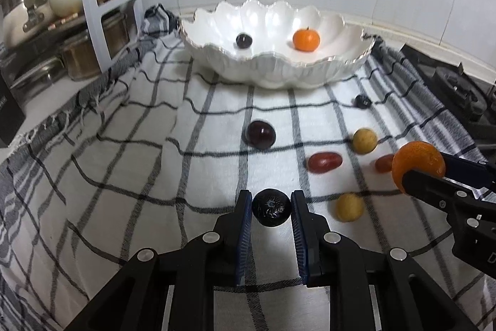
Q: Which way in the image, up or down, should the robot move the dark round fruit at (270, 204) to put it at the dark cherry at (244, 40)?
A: up
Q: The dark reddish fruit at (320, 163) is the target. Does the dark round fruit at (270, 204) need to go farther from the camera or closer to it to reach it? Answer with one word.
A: farther
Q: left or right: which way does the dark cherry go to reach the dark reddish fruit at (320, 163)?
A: right
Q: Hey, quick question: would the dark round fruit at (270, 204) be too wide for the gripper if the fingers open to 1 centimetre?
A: Yes
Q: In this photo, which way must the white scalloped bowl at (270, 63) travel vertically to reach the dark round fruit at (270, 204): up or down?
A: down
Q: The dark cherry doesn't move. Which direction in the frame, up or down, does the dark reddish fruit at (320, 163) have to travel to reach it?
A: up
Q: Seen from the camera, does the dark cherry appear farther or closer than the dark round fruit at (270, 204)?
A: farther
